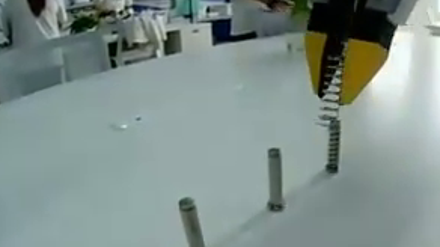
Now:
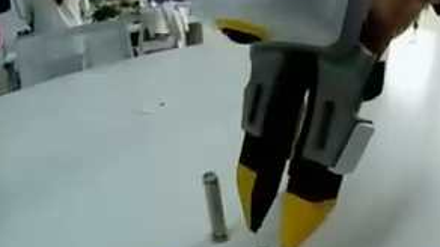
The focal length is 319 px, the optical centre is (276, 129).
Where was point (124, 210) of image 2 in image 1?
[104, 230]
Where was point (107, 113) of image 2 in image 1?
[86, 127]
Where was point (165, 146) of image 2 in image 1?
[144, 160]
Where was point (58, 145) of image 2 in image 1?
[36, 162]
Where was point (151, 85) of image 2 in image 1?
[130, 96]
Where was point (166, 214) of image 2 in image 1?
[148, 233]
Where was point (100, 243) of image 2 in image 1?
out of view
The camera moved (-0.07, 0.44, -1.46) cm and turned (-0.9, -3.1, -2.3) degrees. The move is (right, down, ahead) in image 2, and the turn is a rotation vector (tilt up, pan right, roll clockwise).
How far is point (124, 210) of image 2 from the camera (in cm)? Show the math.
Match in image 1: (104, 230)
Lens distortion: too large to triangulate
Depth by eye ≈ 27.3 cm
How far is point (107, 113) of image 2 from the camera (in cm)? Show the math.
Match in image 1: (86, 127)
Lens distortion: too large to triangulate
Depth by eye ≈ 52.8 cm
